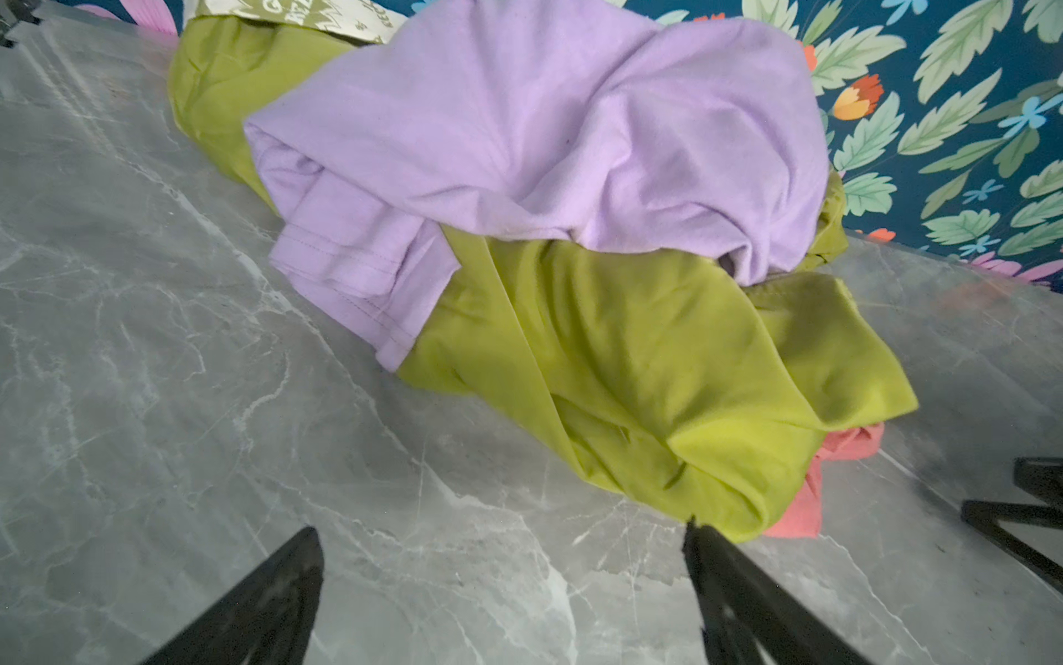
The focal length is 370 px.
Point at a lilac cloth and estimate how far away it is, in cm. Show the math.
Location: (529, 118)
Edge pixels: (283, 217), (812, 89)
Size in the image = sqrt((812 - 283)^2 + (217 - 89)^2) = 544 px
Physical size ≈ 30.3 cm
Depth = focal length * physical size / size in the image = 370 * 30.3 / 544 = 20.6 cm
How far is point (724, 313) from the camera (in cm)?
16.4
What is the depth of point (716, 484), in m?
0.16
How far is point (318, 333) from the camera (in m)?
0.22
